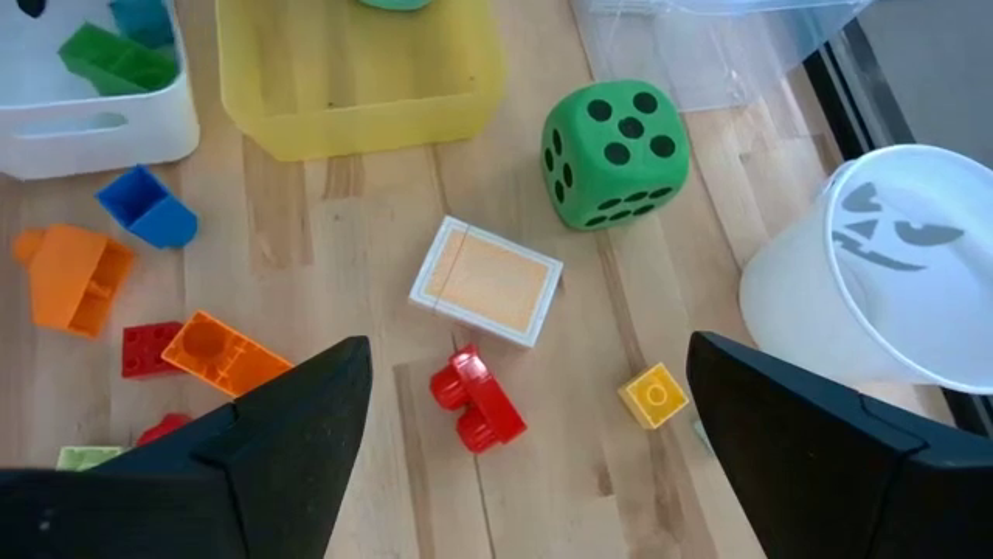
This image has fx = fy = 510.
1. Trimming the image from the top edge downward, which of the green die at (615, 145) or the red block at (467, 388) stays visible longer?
the red block
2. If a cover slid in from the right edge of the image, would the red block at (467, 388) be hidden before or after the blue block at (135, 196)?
before
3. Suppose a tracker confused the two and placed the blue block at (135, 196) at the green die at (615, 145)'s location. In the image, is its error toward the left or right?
right
